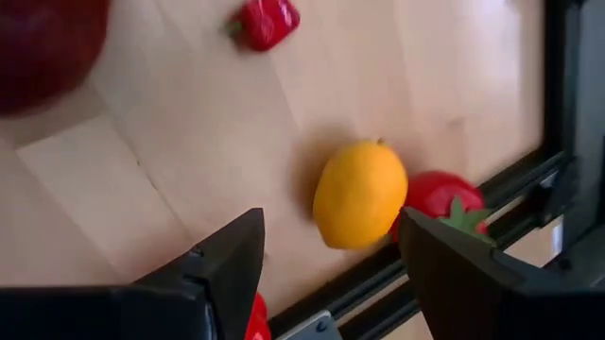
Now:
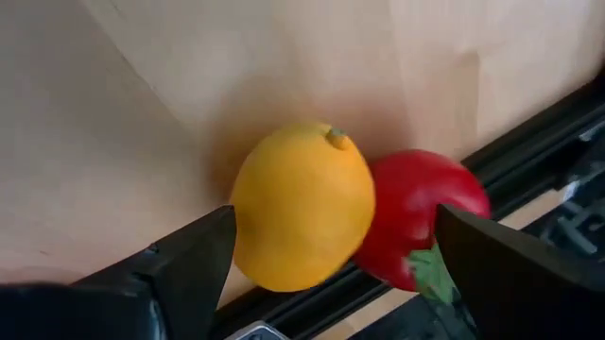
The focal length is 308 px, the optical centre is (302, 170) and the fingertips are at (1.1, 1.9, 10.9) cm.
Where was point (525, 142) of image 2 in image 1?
[503, 185]
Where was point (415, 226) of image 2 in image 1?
[437, 207]
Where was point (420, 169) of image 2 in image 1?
[438, 178]
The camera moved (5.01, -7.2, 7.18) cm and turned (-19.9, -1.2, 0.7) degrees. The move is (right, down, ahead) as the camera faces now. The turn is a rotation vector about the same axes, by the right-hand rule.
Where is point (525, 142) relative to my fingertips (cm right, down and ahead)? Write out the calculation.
In image 1: (503, 185)
Lens distortion: small
Corrected for the turn = (503, 185) rotated by (19.9, 1.2, -0.7) degrees = (522, 72)
Shift in y = 72 - 142 = -70 px
Pixels from centre = 72 - 170 = -98 px
Depth = (focal length * move down - pixels from centre * move ahead) / shift = (308 * (-7.2) - (-98) * 7.18) / (-70) = (-2217.6 - (-703.64)) / (-70) = -1513.96 / (-70) = 21.6 cm
Right of the camera ≈ 15.8 cm
Down from the camera ≈ -2.0 cm
From the fingertips = (right, down, depth) - fingertips = (15.8, -2.0, 21.6) - (1.1, 1.9, 10.9) = (14.7, -3.9, 10.7) cm
Between the fingers? no
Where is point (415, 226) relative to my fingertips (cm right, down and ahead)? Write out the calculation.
In image 1: (437, 207)
Lens distortion: small
Corrected for the turn = (437, 207) rotated by (19.9, 1.2, -0.7) degrees = (447, 97)
Shift in y = 97 - 226 = -129 px
Pixels from centre = 97 - 170 = -73 px
Depth = (focal length * move down - pixels from centre * move ahead) / shift = (308 * (-7.2) - (-73) * 7.18) / (-129) = (-2217.6 - (-524.14)) / (-129) = -1693.46 / (-129) = 13.1 cm
Right of the camera = (x - centre x) * depth / focal length = (415 - 302) * 13.1 / 308 = 4.8 cm
Down from the camera = (y - centre y) * depth / focal length = (226 - 170) * 13.1 / 308 = 2.4 cm
From the fingertips = (right, down, depth) - fingertips = (4.8, 2.4, 13.1) - (1.1, 1.9, 10.9) = (3.7, 0.5, 2.2) cm
Between the fingers? no
